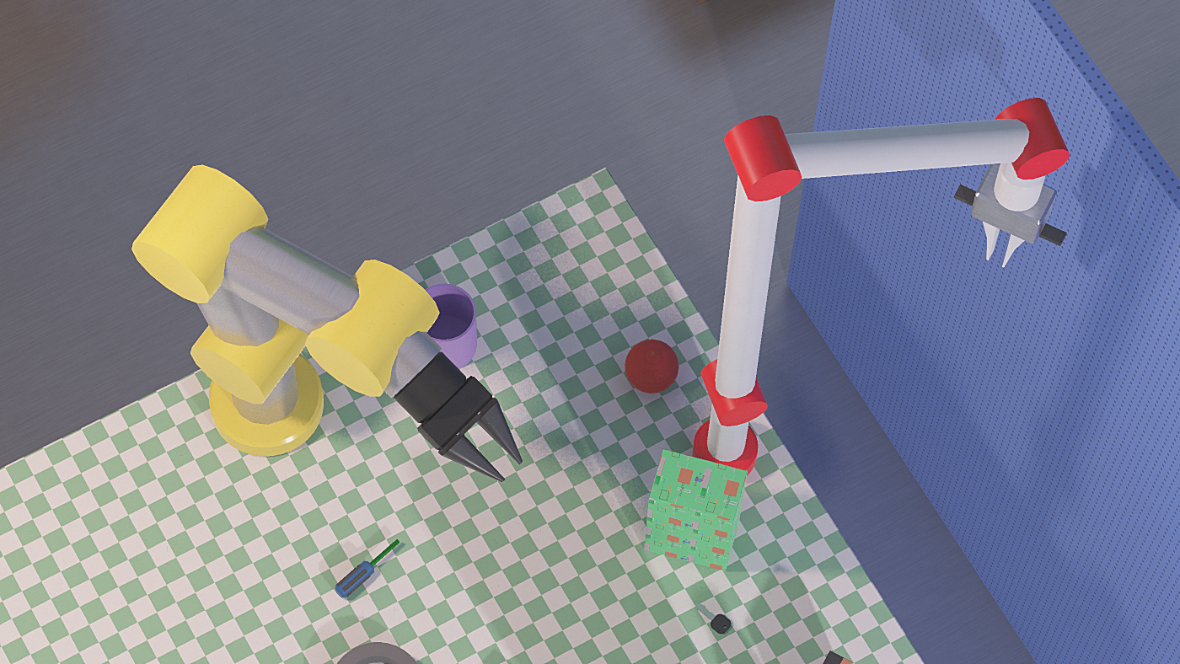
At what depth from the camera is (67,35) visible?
495.5cm

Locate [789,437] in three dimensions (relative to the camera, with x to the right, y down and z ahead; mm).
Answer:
(288, 153, 4701)

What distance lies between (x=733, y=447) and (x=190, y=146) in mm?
1348

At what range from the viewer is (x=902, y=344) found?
4.450 meters

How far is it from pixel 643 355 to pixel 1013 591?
85.3cm

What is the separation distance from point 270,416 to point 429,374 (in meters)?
0.358

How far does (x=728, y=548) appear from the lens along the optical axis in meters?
3.804

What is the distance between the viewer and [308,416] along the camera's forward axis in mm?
3907

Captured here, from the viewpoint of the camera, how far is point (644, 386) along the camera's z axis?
12.887ft

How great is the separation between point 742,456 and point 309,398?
52.4cm

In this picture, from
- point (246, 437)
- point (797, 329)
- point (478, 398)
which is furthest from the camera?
point (797, 329)

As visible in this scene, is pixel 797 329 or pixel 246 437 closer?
pixel 246 437

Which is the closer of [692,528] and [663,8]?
[692,528]

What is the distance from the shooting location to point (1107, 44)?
16.354ft

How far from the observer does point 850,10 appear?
4030 millimetres

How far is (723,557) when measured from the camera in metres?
3.832

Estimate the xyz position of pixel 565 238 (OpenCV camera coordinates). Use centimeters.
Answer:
(-3.0, -11.6, 405.2)
